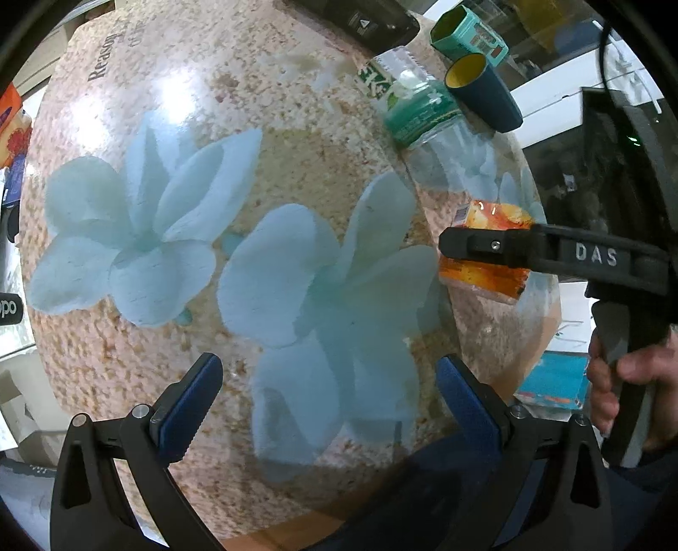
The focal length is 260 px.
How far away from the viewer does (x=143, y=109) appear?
0.12 m

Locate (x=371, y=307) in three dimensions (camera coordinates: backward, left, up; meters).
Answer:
(-0.185, -0.028, -0.018)

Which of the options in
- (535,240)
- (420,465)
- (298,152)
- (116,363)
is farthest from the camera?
(420,465)

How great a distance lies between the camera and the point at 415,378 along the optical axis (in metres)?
0.20

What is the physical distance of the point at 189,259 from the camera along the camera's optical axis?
139 millimetres

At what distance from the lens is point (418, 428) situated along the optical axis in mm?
199

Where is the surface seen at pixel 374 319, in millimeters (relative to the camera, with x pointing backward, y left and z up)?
(-186, -30, -28)

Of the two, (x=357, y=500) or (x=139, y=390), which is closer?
(x=139, y=390)

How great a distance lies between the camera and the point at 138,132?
0.404 ft

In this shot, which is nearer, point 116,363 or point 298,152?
point 116,363

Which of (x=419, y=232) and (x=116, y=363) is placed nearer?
(x=116, y=363)

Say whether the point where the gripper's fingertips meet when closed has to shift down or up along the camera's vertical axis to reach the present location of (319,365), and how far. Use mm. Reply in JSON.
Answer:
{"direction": "down", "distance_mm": 22}

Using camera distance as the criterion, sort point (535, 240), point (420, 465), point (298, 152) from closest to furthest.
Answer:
point (535, 240), point (298, 152), point (420, 465)

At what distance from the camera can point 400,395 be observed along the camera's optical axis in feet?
0.63

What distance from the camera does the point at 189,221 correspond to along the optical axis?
14.0 centimetres

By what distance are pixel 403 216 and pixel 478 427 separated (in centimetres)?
16.9

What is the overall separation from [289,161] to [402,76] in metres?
0.11

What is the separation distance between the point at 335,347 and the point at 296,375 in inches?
1.27

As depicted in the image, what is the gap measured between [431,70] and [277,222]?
318 mm

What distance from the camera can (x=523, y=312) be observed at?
280 millimetres

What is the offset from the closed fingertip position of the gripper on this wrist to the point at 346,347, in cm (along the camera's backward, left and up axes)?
(-4.5, -0.9, -1.1)

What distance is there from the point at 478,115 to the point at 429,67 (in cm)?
9.9

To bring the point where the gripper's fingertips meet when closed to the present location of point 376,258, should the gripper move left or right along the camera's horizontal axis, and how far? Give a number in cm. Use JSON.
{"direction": "right", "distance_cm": 3.2}

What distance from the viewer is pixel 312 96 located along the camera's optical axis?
6.99 inches

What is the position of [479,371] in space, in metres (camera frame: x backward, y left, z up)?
(-0.234, -0.156, -0.096)

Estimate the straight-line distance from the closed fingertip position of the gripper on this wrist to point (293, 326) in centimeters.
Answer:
4.1

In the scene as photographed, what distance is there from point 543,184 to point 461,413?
6.350 feet
